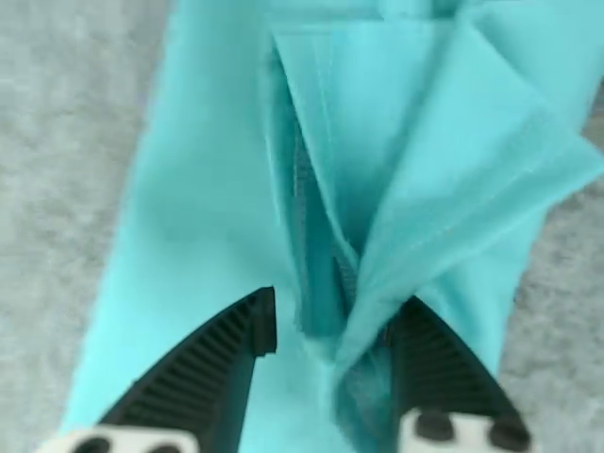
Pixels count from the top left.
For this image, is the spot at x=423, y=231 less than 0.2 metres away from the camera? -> yes
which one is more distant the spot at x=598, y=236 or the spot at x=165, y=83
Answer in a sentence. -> Between the spot at x=598, y=236 and the spot at x=165, y=83, the object deeper in the scene is the spot at x=165, y=83.
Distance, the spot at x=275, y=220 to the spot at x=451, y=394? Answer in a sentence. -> The estimated distance from the spot at x=451, y=394 to the spot at x=275, y=220 is 0.079 metres.
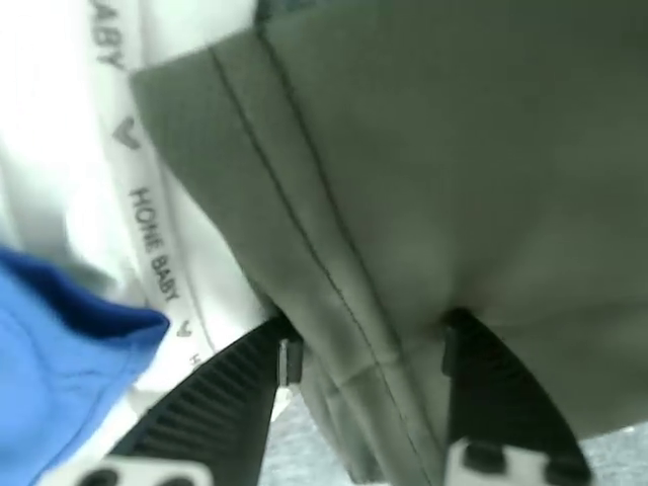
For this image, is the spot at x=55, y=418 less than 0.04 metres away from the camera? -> no
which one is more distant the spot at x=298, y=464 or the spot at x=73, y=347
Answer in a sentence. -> Between the spot at x=298, y=464 and the spot at x=73, y=347, the object deeper in the scene is the spot at x=298, y=464.
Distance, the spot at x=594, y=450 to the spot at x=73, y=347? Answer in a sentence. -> The estimated distance from the spot at x=73, y=347 to the spot at x=594, y=450 is 0.210 metres.
